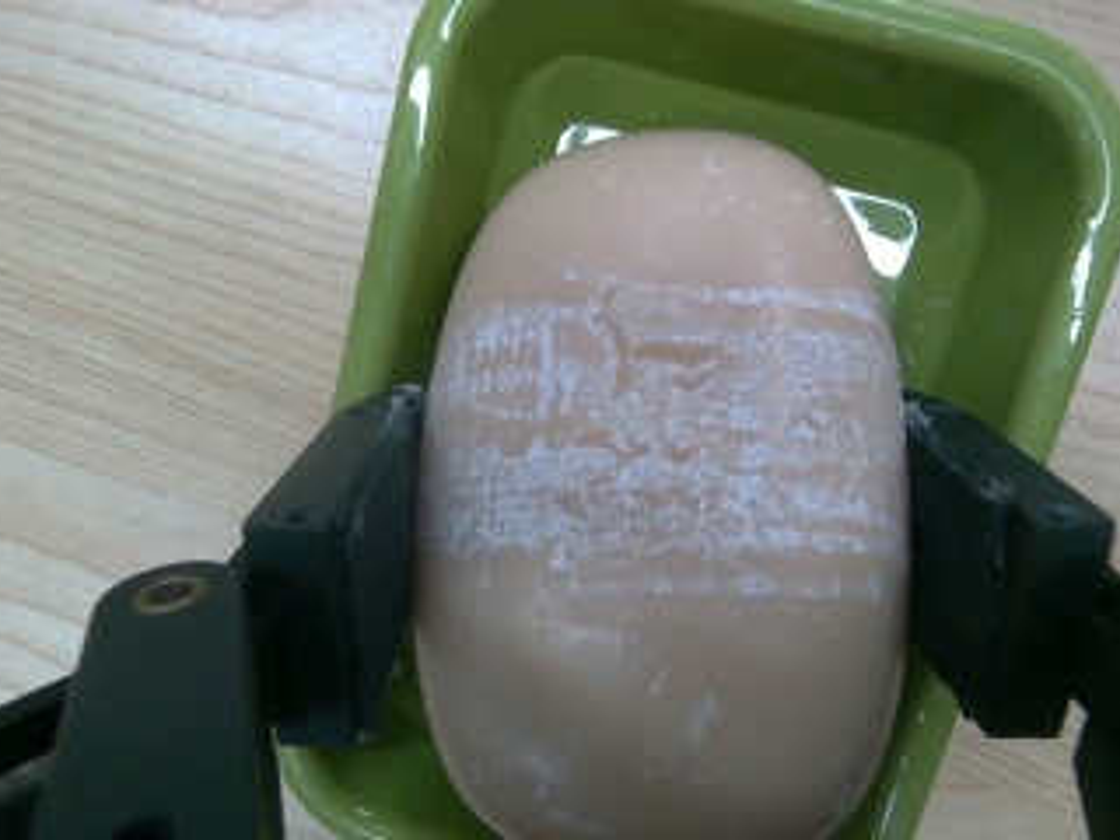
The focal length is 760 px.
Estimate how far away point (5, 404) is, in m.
0.141
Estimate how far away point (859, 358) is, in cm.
7.2
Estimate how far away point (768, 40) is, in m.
0.099
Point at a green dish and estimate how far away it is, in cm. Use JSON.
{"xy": [978, 159], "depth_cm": 10.6}
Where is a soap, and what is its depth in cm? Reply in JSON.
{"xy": [666, 474], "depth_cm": 6.9}
